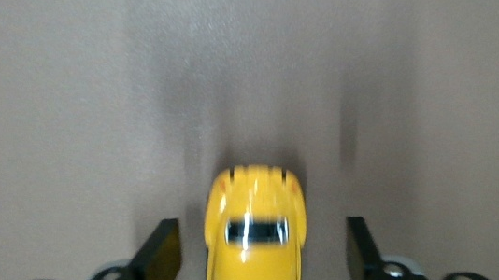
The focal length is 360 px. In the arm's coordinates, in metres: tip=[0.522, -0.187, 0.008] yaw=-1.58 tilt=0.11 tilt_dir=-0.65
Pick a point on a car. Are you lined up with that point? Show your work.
Car: at (255, 241)
Where the gripper would land: (264, 229)
Offset right in the picture ~ -0.003 m
Offset up in the picture ~ 0.006 m (measured in the arm's xy plane; from this camera angle, the point appears below the landing spot)
Picture right, in the arm's axes = (cos(yaw), sin(yaw)) = (cos(-1.58), sin(-1.58)) = (-0.009, -1.000)
Picture up, in the arm's axes = (-sin(yaw), cos(yaw)) = (1.000, -0.009)
Move = offset right * picture right + offset up * picture up = -0.003 * (-0.009, -1.000) + 0.006 * (1.000, -0.009) = (0.006, 0.003) m
Target = tip + move = (0.522, -0.187) + (0.006, 0.003) = (0.528, -0.184) m
Length of the move = sqrt(0.006**2 + 0.003**2) = 0.007 m
Lined up (within 0.02 m)? 0.007 < 0.02, so yes
